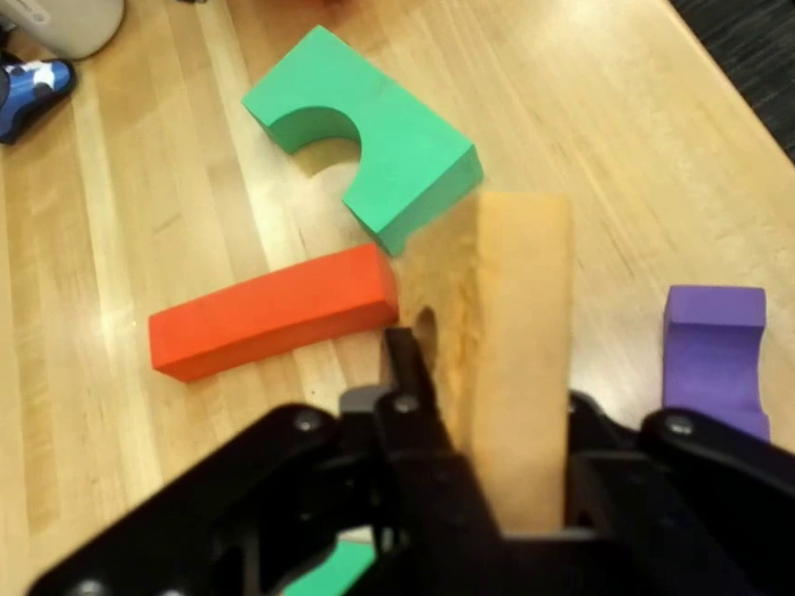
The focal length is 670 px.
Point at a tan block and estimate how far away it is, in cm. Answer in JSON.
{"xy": [524, 337], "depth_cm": 11.5}
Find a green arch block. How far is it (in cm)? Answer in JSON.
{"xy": [401, 136], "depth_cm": 39.5}
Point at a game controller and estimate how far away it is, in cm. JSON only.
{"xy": [5, 85], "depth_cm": 54.2}
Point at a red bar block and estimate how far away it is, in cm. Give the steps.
Location: (276, 310)
Edges: (260, 276), (282, 353)
Size in the image = √((282 − 260)² + (353 − 276)²) = 80 px
Physical size ≈ 5.0 cm
Depth = focal length × physical size / size in the image = 670 × 5.0 / 80 = 41.9 cm
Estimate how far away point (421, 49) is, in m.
0.46
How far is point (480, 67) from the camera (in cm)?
43.4
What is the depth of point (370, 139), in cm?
40.2
